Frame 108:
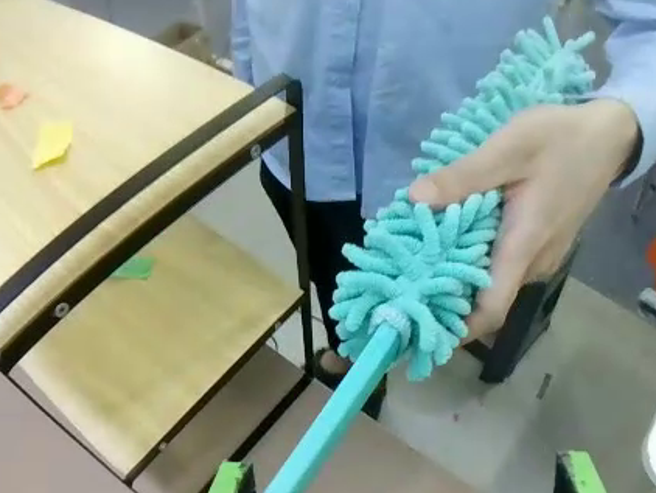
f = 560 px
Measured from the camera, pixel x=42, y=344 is 410mm away.
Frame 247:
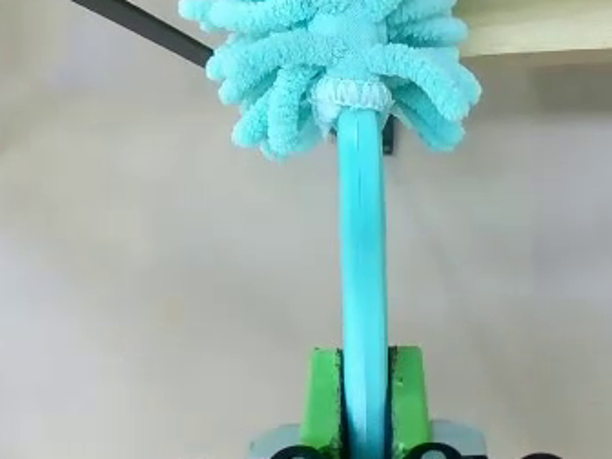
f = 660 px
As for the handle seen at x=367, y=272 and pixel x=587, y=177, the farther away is pixel x=587, y=177.
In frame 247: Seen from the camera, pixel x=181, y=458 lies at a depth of 434mm.
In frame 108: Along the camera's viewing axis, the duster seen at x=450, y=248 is 237mm out.
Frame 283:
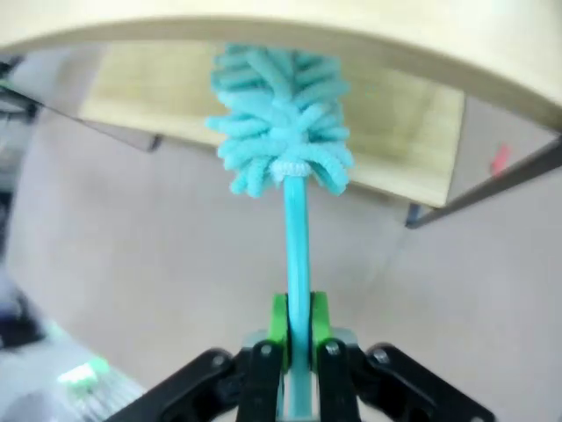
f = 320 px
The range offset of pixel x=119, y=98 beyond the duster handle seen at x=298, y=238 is 170mm.
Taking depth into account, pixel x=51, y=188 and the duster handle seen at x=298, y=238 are 631mm apart.
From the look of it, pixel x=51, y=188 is 533mm from the camera.
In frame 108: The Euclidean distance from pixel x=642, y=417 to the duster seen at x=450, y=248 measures 1543mm.
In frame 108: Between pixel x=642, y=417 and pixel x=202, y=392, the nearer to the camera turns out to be pixel x=202, y=392.
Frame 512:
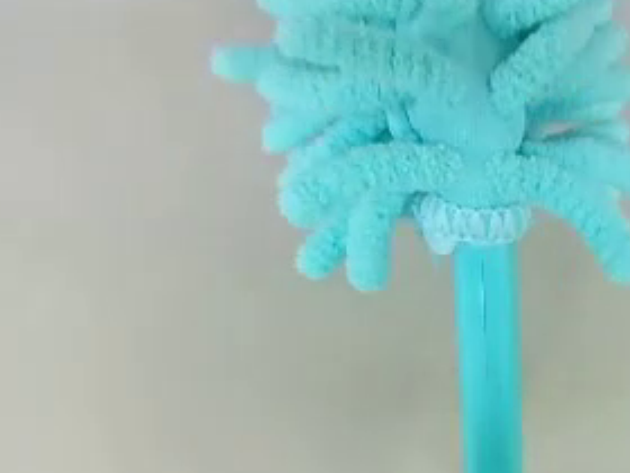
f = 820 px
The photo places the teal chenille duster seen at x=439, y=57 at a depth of 111mm.
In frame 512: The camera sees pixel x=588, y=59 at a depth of 114mm.
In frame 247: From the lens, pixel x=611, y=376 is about 326mm away.
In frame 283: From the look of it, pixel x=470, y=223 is 356mm from the camera.
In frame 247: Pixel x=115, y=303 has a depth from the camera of 461mm.
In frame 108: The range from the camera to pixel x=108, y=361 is 402mm.
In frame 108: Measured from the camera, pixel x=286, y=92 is 300mm away.
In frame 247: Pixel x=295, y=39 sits 132mm from the camera.
